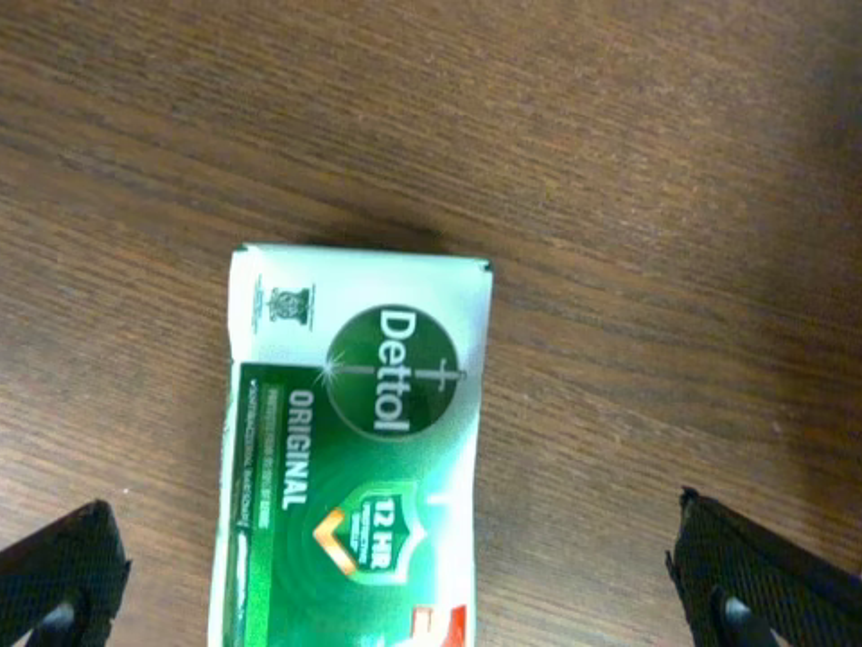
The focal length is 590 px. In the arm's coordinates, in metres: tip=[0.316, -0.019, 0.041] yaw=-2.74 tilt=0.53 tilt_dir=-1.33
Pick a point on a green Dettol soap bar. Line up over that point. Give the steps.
Green Dettol soap bar: pixel (343, 550)
Going straight down, the gripper lands at: (388, 500)
Error right in the image ≈ -0.009 m
Error up in the image ≈ -0.010 m
Image right, in the arm's axes = (cos(yaw), sin(yaw)) = (cos(-2.74), sin(-2.74)) = (-0.920, -0.391)
Image up, in the arm's axes = (-sin(yaw), cos(yaw)) = (0.391, -0.920)
Move = error right × image right + error up × image up = -0.009 × (-0.920, -0.391) + (-0.010) × (0.391, -0.920) = (0.004, 0.013) m
Target = tip + move = (0.316, -0.019) + (0.004, 0.013) = (0.320, -0.006) m
Distance to move = √(0.004² + 0.013²) = 0.014 m
Lined up already (within 0.02 m)? 0.014 < 0.02, so yes
